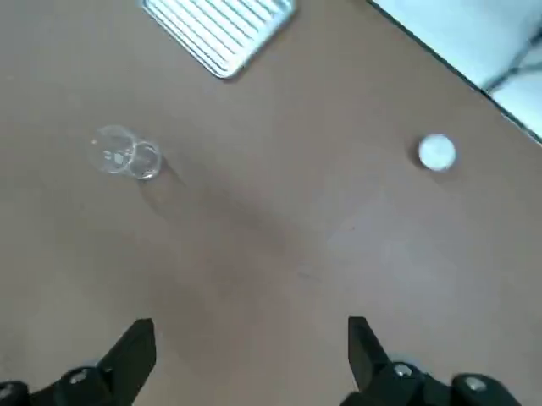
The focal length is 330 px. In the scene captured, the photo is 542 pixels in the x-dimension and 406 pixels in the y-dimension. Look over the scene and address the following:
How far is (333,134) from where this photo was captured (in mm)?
566

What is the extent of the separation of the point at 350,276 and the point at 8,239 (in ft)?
2.191

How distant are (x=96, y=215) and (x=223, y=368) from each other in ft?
1.212

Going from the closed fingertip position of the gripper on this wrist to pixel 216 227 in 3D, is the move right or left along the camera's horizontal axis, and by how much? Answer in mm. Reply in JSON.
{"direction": "left", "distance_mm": 91}

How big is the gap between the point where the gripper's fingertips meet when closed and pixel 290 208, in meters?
0.418

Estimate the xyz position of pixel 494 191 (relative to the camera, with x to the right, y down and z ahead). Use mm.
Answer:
(357, -21, 521)

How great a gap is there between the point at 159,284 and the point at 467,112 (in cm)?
60.8

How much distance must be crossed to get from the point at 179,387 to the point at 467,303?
50.8 centimetres

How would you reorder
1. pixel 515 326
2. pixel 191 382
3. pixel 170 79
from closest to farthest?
pixel 515 326 → pixel 191 382 → pixel 170 79

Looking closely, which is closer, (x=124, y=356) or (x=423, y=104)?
(x=124, y=356)

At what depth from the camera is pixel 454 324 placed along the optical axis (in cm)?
51.8

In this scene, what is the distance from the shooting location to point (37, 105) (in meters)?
0.662

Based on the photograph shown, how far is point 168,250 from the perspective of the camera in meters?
0.599

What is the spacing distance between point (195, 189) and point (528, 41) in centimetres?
60.5

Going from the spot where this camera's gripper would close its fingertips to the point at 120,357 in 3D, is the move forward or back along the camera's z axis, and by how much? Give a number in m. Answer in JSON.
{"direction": "back", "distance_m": 0.047}

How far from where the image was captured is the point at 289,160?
1.886ft

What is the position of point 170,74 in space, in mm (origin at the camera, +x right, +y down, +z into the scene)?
(-193, -248, 620)

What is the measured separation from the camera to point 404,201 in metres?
0.541

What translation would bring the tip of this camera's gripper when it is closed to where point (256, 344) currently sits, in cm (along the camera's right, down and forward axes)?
(-1.9, 18.8, 40.8)

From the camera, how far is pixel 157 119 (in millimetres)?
618

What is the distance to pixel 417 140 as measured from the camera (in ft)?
1.786

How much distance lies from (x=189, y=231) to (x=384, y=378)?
1.750 feet

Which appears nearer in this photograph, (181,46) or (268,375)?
(268,375)

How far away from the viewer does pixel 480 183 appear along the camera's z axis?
0.525 m

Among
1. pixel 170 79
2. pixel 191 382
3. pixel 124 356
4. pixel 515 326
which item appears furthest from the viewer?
pixel 170 79

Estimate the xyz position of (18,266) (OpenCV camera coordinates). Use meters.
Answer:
(-0.503, 0.124, 0.644)

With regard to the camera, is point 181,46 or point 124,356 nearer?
point 124,356
